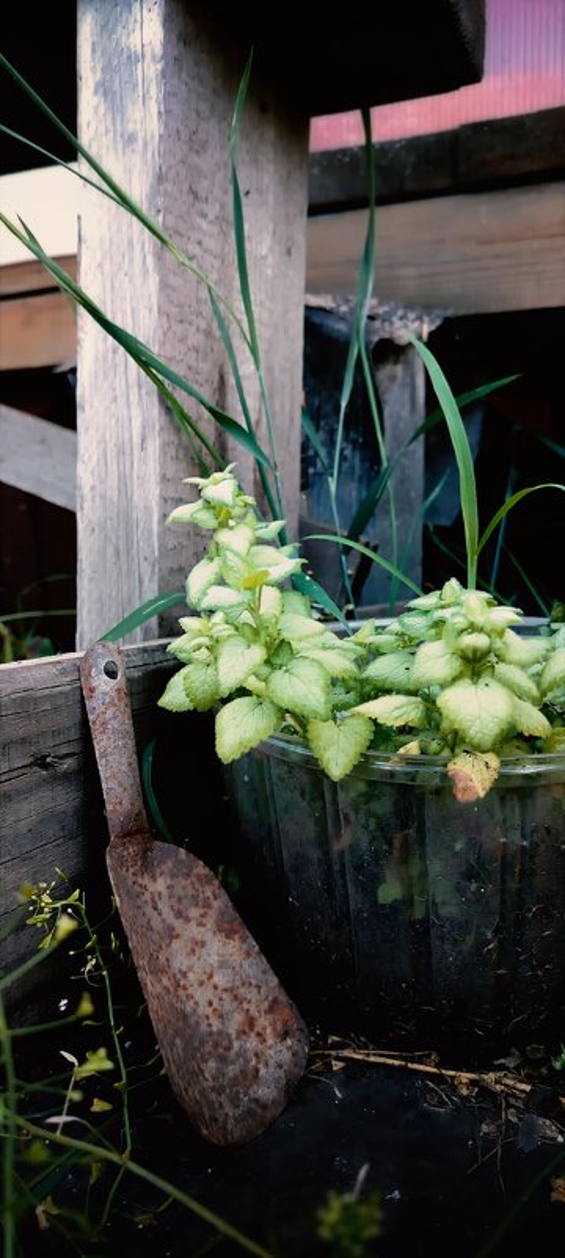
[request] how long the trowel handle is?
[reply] 119 millimeters.
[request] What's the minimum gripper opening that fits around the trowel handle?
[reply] 25 millimeters.
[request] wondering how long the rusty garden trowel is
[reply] 284 millimeters.
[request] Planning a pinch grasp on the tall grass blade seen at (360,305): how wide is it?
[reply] 7 millimeters.
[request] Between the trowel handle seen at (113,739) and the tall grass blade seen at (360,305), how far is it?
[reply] 376 millimeters.
